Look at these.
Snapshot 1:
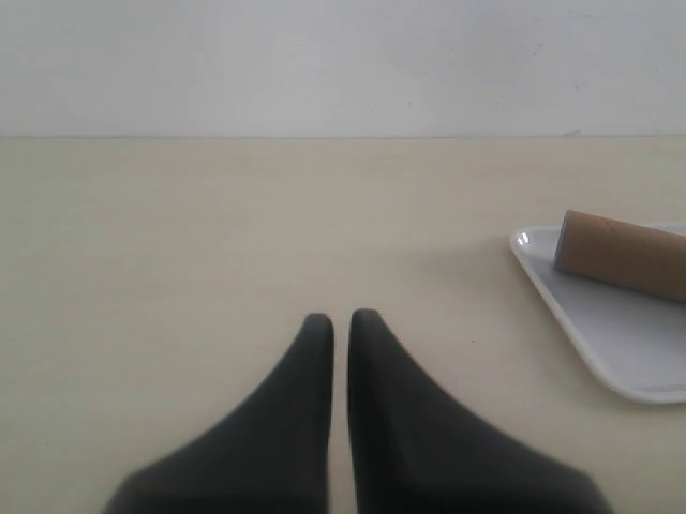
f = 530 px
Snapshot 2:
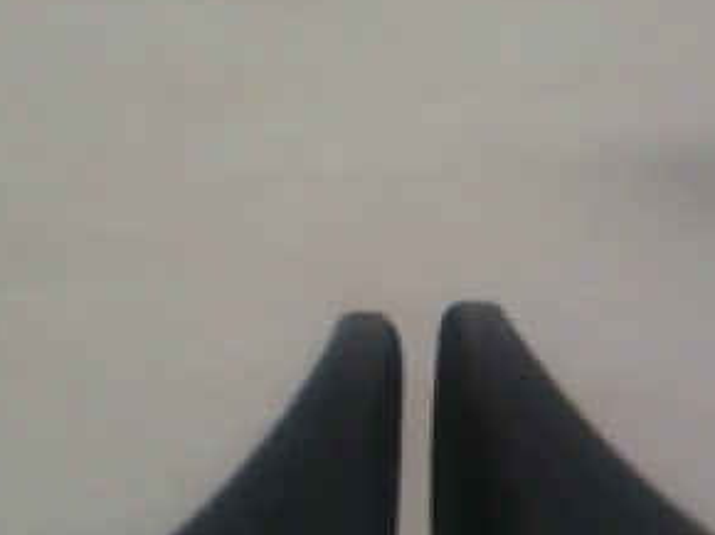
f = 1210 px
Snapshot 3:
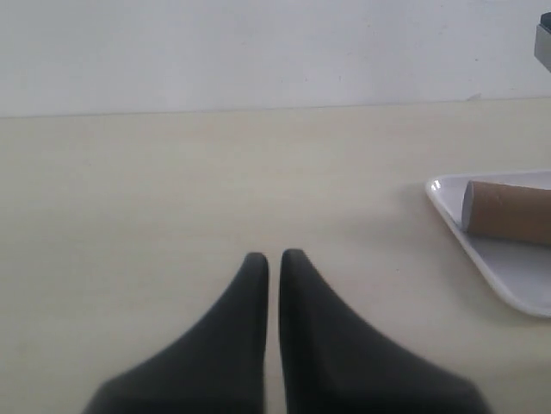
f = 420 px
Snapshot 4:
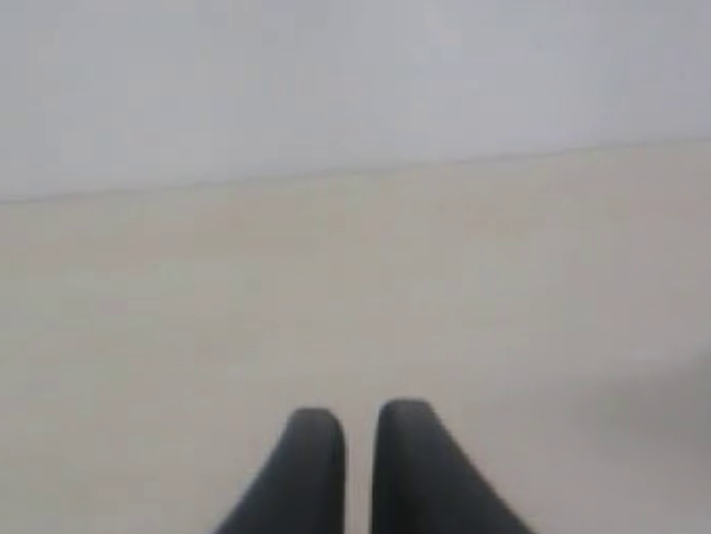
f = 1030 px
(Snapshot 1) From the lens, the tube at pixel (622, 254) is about 40.5 cm away.
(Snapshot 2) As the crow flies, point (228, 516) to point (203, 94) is 44.4 cm.
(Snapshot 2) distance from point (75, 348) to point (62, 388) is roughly 1.7 cm
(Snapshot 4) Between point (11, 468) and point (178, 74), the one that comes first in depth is point (11, 468).
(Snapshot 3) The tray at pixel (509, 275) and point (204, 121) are 46.0 cm apart.
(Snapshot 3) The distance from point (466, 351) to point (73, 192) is 42.4 cm.
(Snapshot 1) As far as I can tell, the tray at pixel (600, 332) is 38.3 cm from the camera.
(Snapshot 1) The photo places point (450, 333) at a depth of 38.1 cm.
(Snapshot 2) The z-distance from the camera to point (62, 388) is 38.1 cm.
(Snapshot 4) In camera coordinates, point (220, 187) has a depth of 70.5 cm.
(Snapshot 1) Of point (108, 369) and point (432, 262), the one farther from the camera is point (432, 262).
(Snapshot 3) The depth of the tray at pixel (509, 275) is 36.1 cm.
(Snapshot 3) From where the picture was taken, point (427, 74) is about 66.8 cm away.
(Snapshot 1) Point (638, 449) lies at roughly 30.4 cm from the camera.
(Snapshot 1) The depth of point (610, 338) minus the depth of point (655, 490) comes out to 9.5 cm.
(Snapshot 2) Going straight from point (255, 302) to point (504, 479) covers 32.4 cm.
